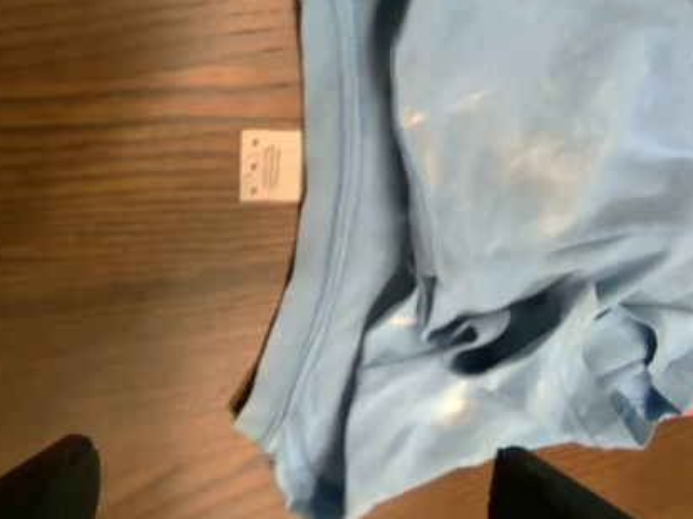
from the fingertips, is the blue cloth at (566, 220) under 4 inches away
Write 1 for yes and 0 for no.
0
